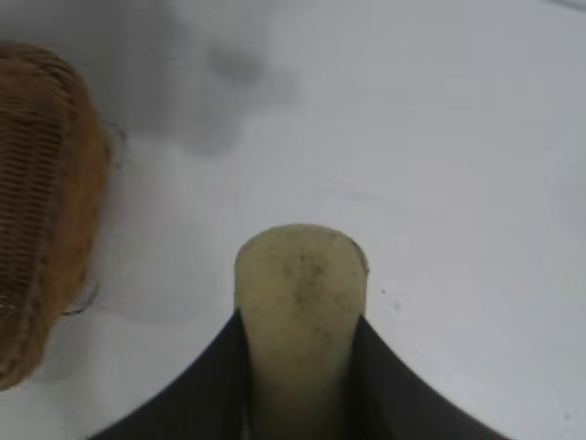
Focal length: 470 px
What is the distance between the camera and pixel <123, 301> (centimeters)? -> 35.2cm
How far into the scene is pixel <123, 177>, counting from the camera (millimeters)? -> 351mm
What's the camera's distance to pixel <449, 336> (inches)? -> 13.5in
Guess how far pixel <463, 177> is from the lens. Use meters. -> 0.343m
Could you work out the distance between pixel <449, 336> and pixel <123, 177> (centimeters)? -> 26.7cm
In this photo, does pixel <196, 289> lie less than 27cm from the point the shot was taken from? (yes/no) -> no
